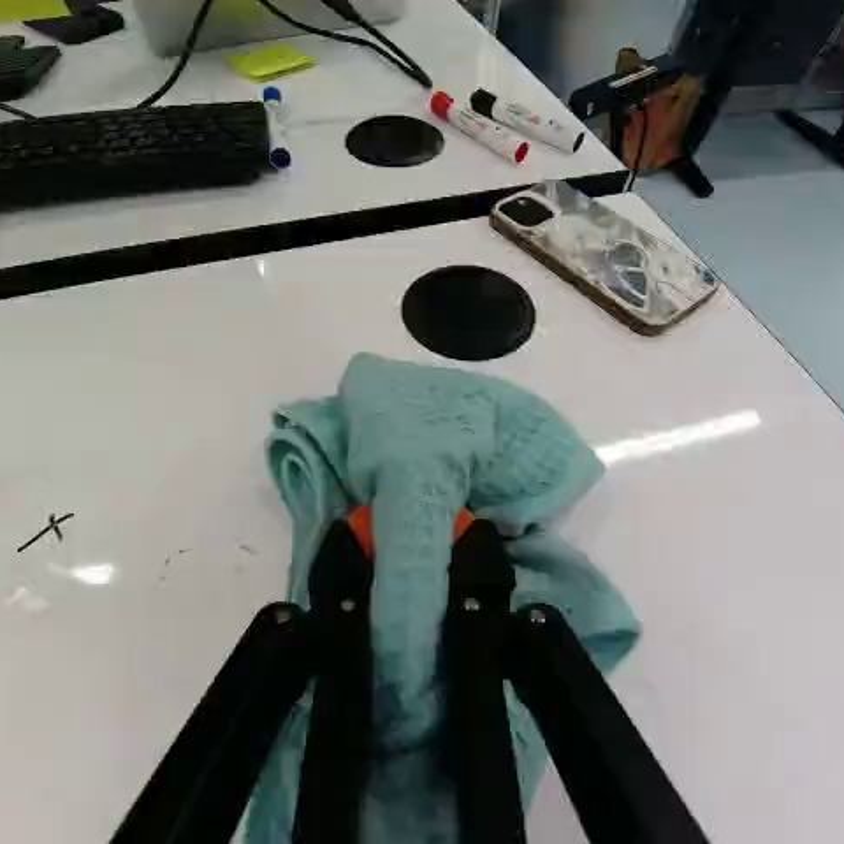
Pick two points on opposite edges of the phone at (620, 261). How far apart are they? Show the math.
Physical span ≈ 16.3 cm
Endpoints: (520, 190), (691, 312)
Apparent span = √((691 − 520)² + (312 − 190)²) = 210 px
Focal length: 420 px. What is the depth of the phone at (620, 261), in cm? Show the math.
Depth = focal length × physical span / apparent span = 420 × 16.3 / 210 = 32.6 cm
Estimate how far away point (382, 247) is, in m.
0.32
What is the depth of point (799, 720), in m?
0.17
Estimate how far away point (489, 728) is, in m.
0.09
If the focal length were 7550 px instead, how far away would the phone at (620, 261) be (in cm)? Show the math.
Depth = focal length × physical span / apparent span = 7550 × 16.3 / 210 = 586.0 cm
